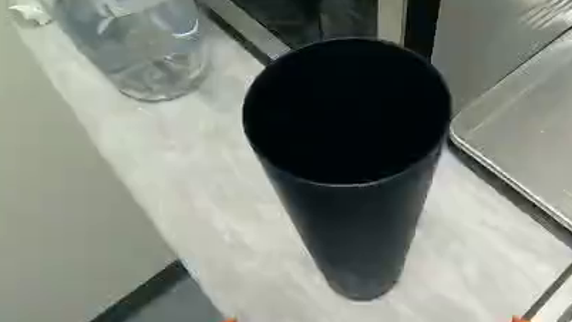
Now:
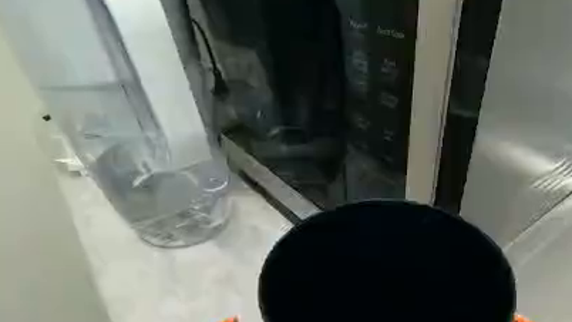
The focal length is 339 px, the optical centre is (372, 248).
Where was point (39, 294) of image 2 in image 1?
[34, 159]
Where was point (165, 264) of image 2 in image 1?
[152, 118]
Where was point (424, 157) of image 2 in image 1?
out of view
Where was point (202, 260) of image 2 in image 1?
[188, 113]
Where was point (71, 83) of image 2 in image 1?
out of view
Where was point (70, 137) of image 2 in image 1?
out of view
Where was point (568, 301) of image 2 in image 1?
[536, 147]
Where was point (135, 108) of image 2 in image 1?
out of view
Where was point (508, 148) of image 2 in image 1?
out of view
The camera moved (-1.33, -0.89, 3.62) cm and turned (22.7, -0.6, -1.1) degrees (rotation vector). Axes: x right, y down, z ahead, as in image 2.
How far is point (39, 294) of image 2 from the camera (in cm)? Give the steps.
Same point in image 1: (34, 159)
Lens distortion: too large to triangulate
Depth ≈ 61.8 cm
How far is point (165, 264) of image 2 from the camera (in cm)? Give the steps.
Same point in image 1: (152, 118)
Lens distortion: small
With the camera's turn undone = (152, 118) rotated by (-22.7, 0.6, 1.1) degrees = (173, 255)
Parallax in y = 255 − 264 = -9 px, too small to triangulate
Depth ≈ 35.1 cm
